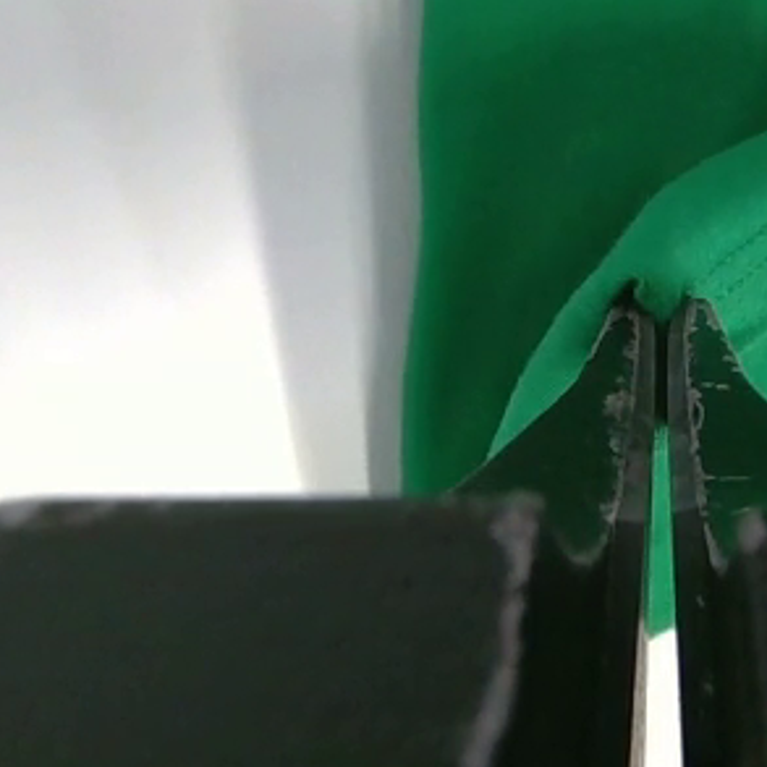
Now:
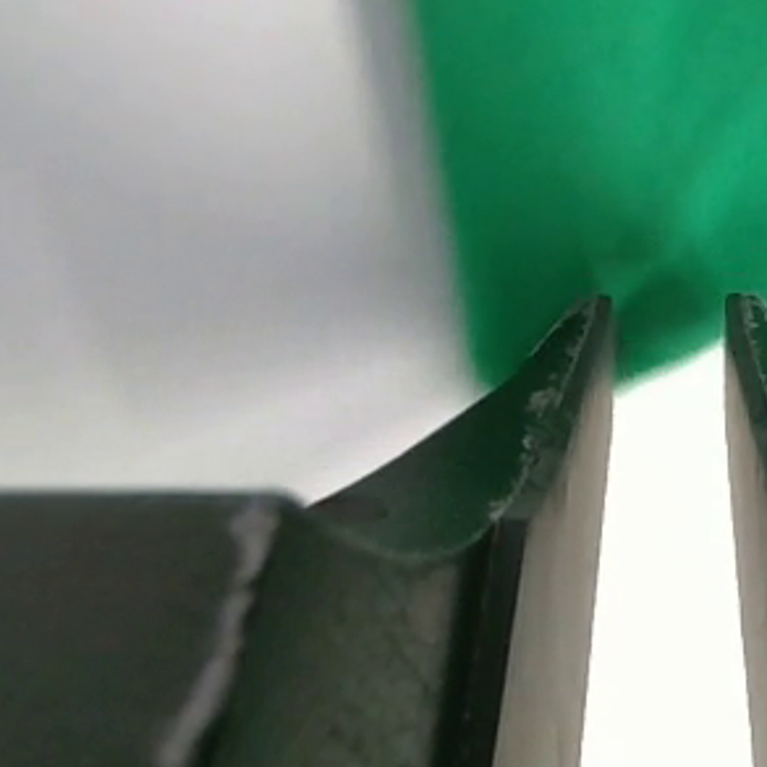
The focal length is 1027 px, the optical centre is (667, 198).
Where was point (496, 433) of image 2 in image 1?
on the gripper
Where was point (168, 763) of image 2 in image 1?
on the gripper
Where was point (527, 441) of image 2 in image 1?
on the gripper
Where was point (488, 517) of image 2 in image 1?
on the gripper
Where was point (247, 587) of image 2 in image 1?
on the gripper
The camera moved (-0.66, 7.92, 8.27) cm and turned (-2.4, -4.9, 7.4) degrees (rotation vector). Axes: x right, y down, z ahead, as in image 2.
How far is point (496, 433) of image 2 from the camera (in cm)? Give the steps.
In image 1: it moves with the camera, so can't triangulate
Depth by eye ≈ 9.4 cm
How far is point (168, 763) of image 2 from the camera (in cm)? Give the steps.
In image 1: it moves with the camera, so can't triangulate
Depth by eye ≈ 3.1 cm
